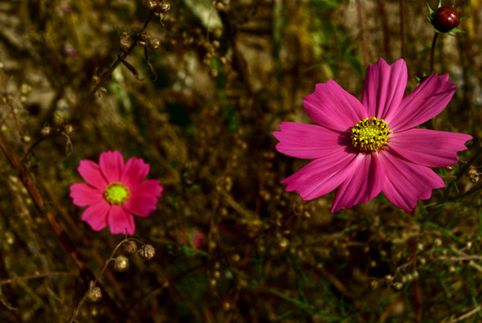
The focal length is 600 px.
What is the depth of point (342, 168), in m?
0.233
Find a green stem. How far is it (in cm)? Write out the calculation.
Location: (433, 52)
Endpoints: (430, 72), (436, 32)
Size in the image = sqrt((436 - 430)^2 + (72 - 32)^2) = 40 px
Physical size: about 1.4 cm
Distance = focal length * physical size / size in the image = 600 * 1.4 / 40 = 21.0 cm
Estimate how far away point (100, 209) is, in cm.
28.7
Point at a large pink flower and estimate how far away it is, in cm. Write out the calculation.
Location: (373, 141)
Endpoints: (278, 150), (469, 136)
Size in the image = sqrt((469 - 278)^2 + (150 - 136)^2) = 192 px
Physical size: about 7.3 cm
Distance = focal length * physical size / size in the image = 600 * 7.3 / 192 = 22.8 cm
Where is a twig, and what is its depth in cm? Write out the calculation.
Location: (112, 68)
Endpoints: (71, 119), (156, 8)
Size in the image = sqrt((156 - 71)^2 + (119 - 8)^2) = 140 px
Physical size: about 4.7 cm
Distance = focal length * physical size / size in the image = 600 * 4.7 / 140 = 20.1 cm
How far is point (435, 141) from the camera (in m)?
0.214
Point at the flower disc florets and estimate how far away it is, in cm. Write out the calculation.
Location: (369, 134)
Endpoints: (352, 141), (387, 128)
Size in the image = sqrt((387 - 352)^2 + (141 - 128)^2) = 37 px
Physical size: about 1.5 cm
Distance = focal length * physical size / size in the image = 600 * 1.5 / 37 = 24.3 cm
